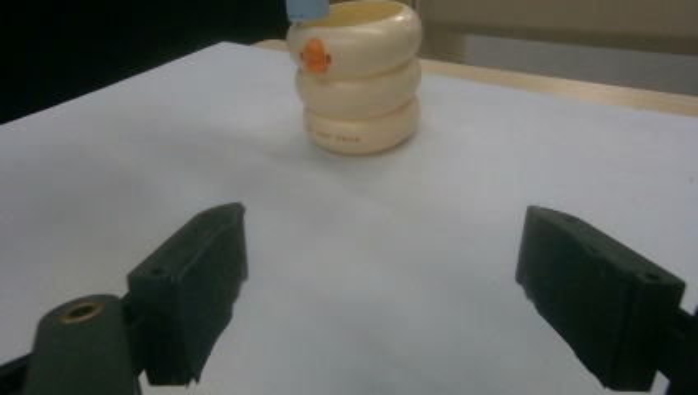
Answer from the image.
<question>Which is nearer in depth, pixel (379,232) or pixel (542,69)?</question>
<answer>Pixel (379,232).</answer>
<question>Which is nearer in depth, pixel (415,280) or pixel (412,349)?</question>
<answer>Pixel (412,349).</answer>
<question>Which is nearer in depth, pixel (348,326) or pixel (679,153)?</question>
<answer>Pixel (348,326).</answer>
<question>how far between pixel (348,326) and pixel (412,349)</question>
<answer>3.4 cm.</answer>
